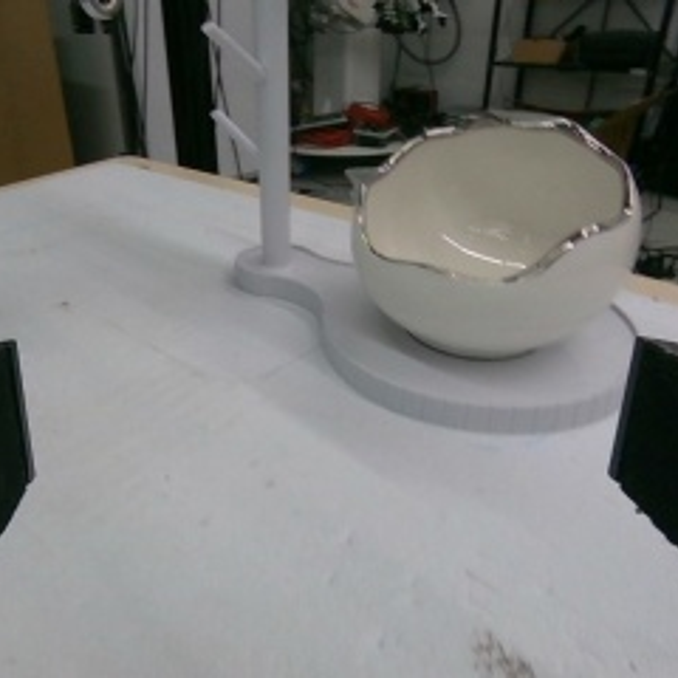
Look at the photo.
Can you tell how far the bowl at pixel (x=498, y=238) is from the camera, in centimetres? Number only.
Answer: 34.7
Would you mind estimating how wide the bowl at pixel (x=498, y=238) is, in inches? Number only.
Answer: 4.9
